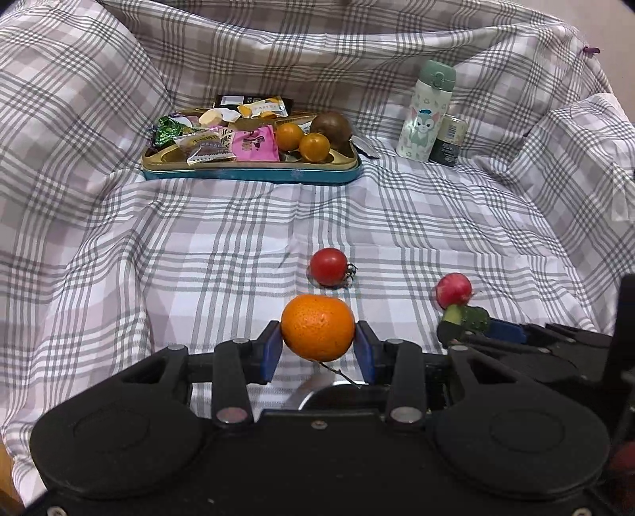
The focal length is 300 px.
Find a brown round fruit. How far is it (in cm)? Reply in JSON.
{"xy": [331, 126], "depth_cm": 38.5}
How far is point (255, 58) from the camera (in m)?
0.38
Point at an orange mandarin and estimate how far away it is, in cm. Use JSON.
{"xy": [318, 328], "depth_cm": 13.5}
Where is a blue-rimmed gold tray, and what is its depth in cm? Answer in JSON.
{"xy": [254, 172], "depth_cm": 35.2}
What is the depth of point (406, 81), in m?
0.46
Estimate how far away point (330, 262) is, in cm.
25.6
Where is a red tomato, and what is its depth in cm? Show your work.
Location: (328, 267)
Edge pixels: (316, 283), (345, 255)
Span in the image = sqrt((345 - 316)^2 + (283 - 255)^2) = 40 px
Actual span ≈ 3.6 cm
Depth = focal length * actual span / span in the image = 300 * 3.6 / 40 = 27.0 cm
